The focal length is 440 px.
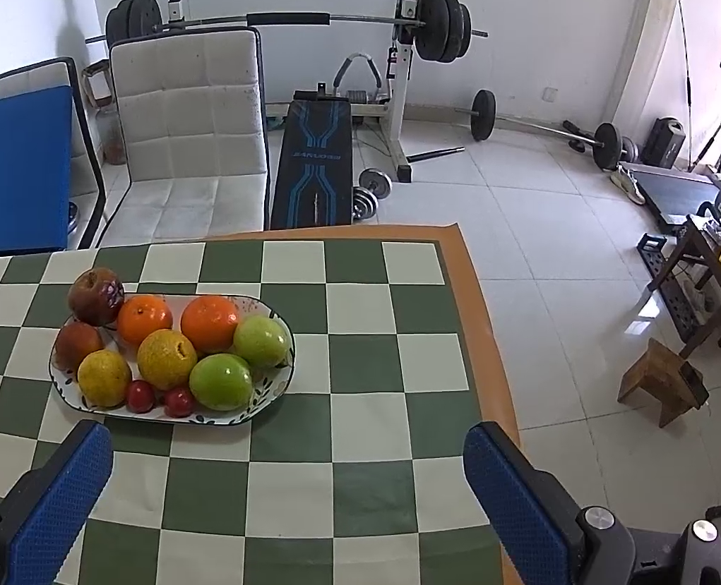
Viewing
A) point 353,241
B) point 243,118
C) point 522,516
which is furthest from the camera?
point 243,118

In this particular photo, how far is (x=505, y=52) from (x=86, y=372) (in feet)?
8.191

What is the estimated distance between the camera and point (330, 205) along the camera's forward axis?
62.11 inches

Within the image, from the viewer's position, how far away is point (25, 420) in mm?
367

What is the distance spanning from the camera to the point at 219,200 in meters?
1.089

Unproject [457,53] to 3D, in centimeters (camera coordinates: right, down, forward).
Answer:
(44.8, -99.9, 161.8)

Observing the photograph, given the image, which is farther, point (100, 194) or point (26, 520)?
point (100, 194)

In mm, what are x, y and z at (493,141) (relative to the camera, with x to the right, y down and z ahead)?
(798, -864, 2350)

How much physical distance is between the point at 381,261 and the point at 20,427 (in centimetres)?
50.0

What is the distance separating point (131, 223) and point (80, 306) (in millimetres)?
697

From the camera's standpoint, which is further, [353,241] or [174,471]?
[353,241]

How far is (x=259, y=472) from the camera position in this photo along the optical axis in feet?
1.269

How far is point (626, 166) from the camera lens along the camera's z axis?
2.285 meters

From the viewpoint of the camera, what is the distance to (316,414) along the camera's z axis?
43.5 cm

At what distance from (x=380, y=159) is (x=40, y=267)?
1.771m

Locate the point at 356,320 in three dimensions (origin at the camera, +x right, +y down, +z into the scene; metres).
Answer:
(-0.004, 0.032, 0.517)

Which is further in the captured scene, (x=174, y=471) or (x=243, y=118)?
(x=243, y=118)

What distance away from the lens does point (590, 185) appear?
2.213 m

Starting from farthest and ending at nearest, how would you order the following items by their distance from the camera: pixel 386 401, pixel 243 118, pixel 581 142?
pixel 581 142, pixel 243 118, pixel 386 401

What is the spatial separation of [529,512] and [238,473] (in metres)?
0.361

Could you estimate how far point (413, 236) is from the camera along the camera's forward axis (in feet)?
2.040

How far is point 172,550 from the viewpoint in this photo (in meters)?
0.322

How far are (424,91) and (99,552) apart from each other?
8.129 ft
